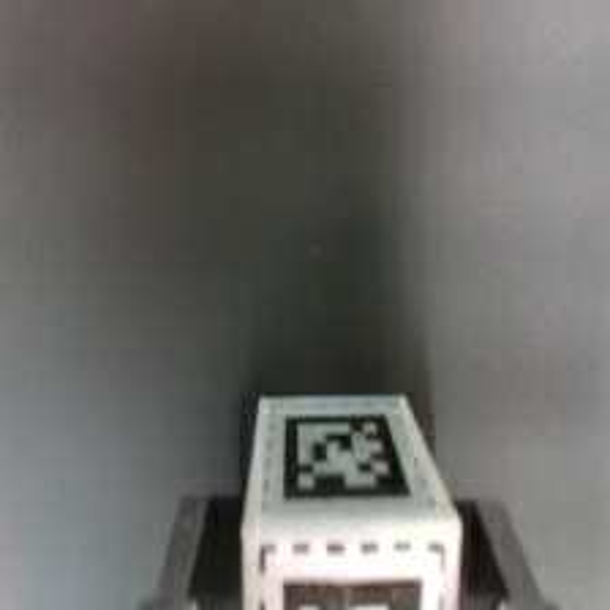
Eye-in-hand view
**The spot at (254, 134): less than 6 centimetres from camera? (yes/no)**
No

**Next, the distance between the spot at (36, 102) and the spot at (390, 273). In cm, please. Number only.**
7.1

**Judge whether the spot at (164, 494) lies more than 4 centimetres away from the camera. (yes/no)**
Yes

